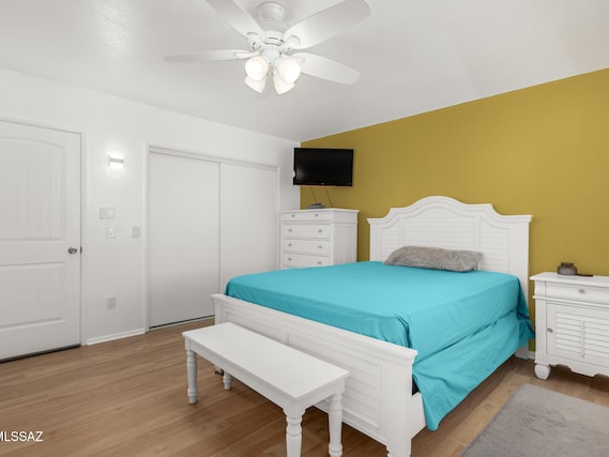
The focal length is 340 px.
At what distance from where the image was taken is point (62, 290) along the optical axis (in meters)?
3.04

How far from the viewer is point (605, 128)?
9.01 ft

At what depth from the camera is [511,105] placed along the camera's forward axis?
3185 mm

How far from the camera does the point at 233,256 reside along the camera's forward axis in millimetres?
4458

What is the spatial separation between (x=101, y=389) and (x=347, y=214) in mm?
3048

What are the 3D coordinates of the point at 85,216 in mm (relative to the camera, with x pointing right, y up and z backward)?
(-2092, 113, -3140)

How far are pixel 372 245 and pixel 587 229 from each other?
198 cm

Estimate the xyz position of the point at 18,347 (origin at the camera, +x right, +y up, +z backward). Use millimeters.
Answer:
(-2463, -1022, -2820)

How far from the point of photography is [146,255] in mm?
3558

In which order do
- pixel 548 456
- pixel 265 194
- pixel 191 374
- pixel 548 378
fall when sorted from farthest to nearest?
1. pixel 265 194
2. pixel 548 378
3. pixel 191 374
4. pixel 548 456

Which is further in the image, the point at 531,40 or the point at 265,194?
the point at 265,194

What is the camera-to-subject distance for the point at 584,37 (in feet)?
7.60

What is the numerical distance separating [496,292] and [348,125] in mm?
2679

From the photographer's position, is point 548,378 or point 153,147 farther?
point 153,147

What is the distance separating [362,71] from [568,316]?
2.42m

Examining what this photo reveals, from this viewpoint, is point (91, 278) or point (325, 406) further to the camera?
point (91, 278)

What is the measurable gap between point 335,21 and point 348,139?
297 cm

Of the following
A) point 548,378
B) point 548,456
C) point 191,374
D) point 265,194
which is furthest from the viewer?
point 265,194

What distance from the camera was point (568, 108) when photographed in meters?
2.89

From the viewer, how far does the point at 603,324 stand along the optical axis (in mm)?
2373

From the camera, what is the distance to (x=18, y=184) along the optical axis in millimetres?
2807

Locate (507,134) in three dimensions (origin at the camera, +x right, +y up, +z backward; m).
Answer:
(1.89, 0.88, -3.22)

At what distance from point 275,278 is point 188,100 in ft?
6.91
